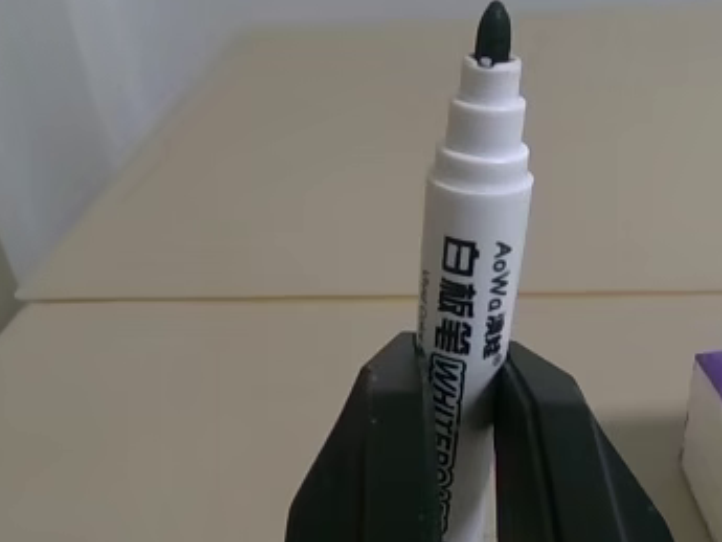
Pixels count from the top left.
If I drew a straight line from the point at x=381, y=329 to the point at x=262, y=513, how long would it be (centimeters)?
~13.4 centimeters
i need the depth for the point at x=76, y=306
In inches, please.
~20.3 inches
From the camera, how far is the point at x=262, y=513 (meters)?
~0.354 meters
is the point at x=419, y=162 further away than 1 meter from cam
no
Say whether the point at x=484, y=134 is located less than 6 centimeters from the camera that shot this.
no
